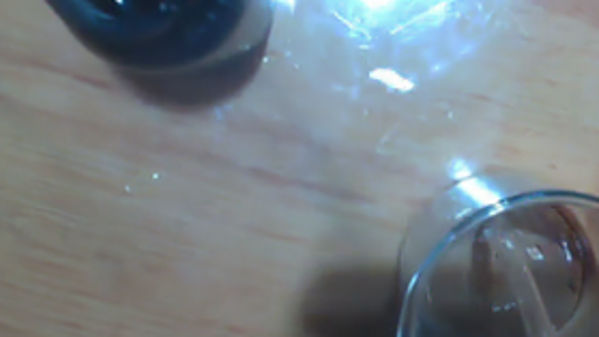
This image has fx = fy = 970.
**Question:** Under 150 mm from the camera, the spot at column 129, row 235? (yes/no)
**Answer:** no

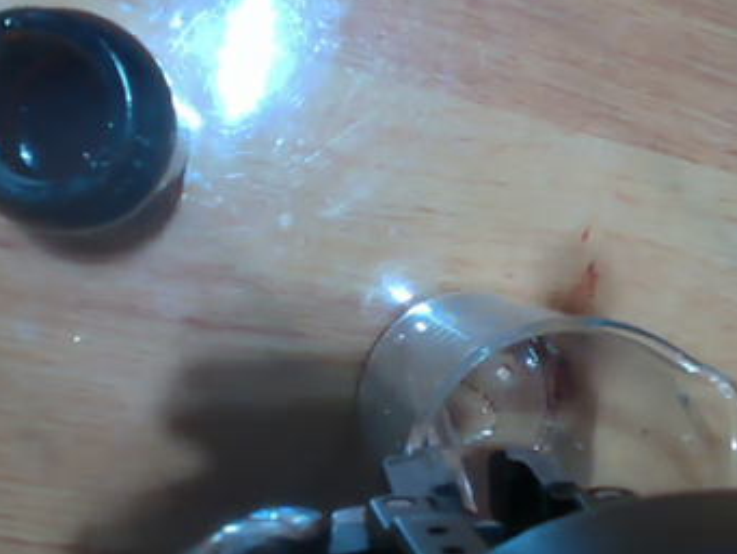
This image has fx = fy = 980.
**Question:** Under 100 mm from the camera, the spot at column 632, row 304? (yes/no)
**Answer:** no

